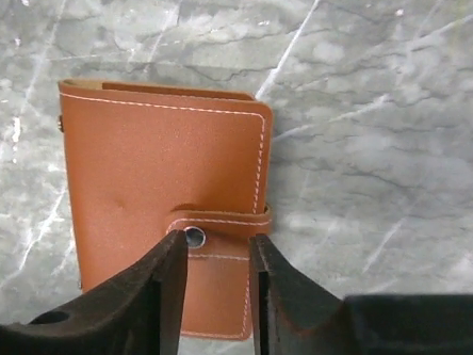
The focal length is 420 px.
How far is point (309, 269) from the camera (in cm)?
18.3
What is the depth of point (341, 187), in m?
0.165
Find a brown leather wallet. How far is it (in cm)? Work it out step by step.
Pixel: (163, 160)
Opposite edges: (72, 204), (271, 215)
Apparent size = √((271 − 72)² + (215 − 204)²) = 199 px
Real size ≈ 7.8 cm
Depth = focal length × real size ÷ apparent size = 420 × 7.8 ÷ 199 = 16.5 cm
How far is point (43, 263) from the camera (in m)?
0.199
